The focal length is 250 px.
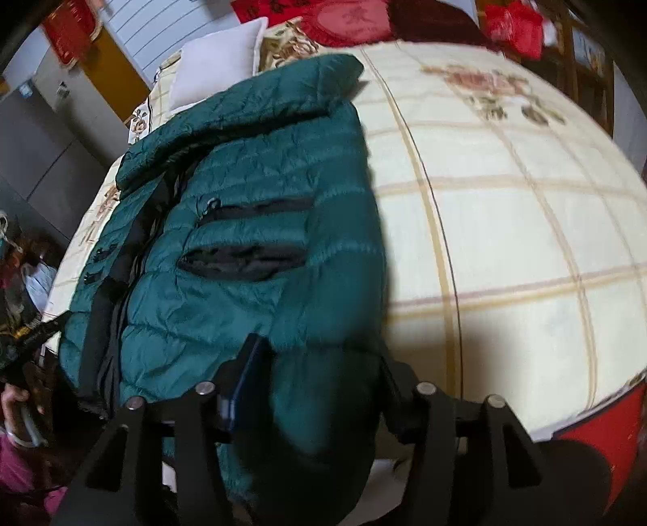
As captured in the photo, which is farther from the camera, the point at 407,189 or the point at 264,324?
the point at 407,189

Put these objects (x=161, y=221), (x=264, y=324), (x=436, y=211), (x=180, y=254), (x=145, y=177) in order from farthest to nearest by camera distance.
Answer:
1. (x=145, y=177)
2. (x=161, y=221)
3. (x=180, y=254)
4. (x=436, y=211)
5. (x=264, y=324)

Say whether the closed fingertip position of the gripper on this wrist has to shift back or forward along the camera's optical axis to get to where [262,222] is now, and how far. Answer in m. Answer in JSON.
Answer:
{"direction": "forward", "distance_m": 0.035}

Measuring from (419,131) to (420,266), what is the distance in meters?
0.156

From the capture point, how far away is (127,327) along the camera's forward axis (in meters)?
0.156

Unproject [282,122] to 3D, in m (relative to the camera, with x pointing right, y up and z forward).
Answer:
(-0.033, 0.172, 0.238)

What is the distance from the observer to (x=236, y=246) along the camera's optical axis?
16.1 centimetres

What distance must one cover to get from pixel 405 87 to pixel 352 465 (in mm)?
421

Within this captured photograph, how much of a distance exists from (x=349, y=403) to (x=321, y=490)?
0.036 m

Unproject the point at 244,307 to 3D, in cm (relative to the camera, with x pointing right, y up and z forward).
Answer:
(-3.8, -1.7, 13.2)

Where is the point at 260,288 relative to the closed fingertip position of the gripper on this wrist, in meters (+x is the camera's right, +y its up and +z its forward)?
(-0.030, 0.030, 0.004)

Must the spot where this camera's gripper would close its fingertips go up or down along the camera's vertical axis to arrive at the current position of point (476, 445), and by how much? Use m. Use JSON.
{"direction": "down", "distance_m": 0.017}

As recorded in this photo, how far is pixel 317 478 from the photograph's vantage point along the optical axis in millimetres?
65

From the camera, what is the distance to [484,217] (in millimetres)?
138

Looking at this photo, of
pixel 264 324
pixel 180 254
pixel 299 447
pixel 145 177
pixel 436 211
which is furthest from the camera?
pixel 145 177

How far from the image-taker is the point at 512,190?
0.454 ft

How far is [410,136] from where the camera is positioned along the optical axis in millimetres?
200

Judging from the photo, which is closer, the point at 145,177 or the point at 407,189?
the point at 407,189

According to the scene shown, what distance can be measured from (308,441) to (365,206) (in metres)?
0.121

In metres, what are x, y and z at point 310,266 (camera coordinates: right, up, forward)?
(-0.001, 0.005, 0.128)

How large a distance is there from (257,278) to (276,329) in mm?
40

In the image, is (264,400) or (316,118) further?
(316,118)

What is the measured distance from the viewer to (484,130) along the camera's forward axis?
0.179 m

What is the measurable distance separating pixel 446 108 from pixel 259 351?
31.8cm

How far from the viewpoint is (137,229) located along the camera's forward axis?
0.227 meters

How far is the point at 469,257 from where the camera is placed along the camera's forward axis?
131 mm

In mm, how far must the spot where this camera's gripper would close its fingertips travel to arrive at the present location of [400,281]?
63
